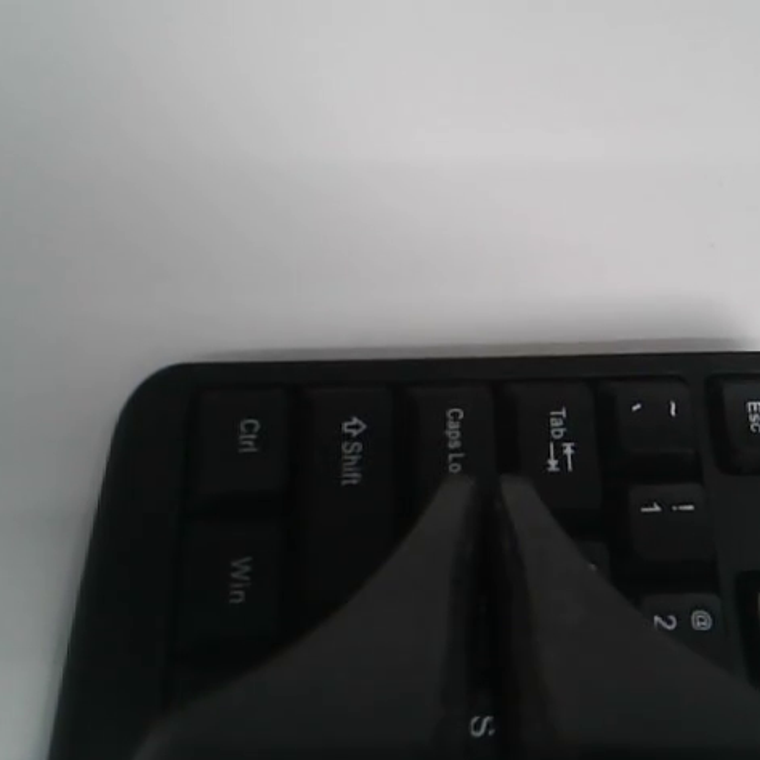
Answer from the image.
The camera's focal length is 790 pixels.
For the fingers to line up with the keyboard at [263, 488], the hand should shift 3.8 centimeters to the left.
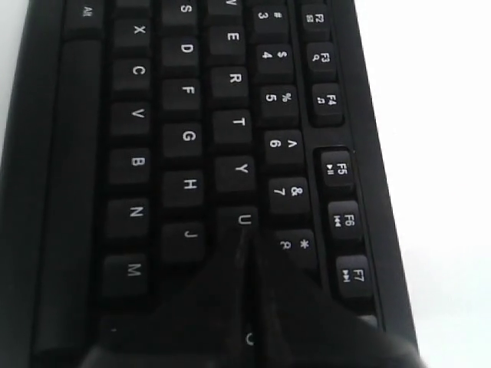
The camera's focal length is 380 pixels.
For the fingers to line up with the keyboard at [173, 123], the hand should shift 2.9 centimeters to the left.
